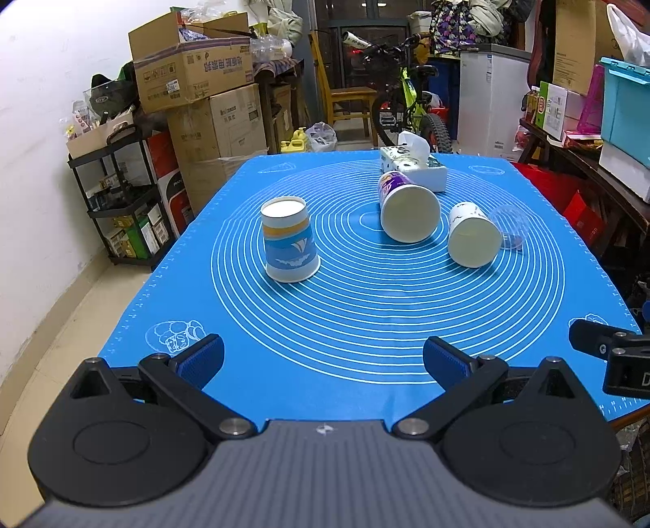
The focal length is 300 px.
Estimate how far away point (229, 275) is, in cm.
37.9
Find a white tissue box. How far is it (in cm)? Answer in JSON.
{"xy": [430, 175], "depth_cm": 49.3}
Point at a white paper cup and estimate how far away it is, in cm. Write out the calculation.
Location: (289, 248)
Edge pixels: (286, 196), (294, 282)
Size in the image = √((294 - 286)² + (282 - 196)²) = 86 px
Actual size ≈ 10.1 cm
Distance from the camera = focal length · actual size / size in the image = 300 · 10.1 / 86 = 35.2 cm
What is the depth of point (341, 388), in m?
0.246
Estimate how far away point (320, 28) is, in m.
2.051
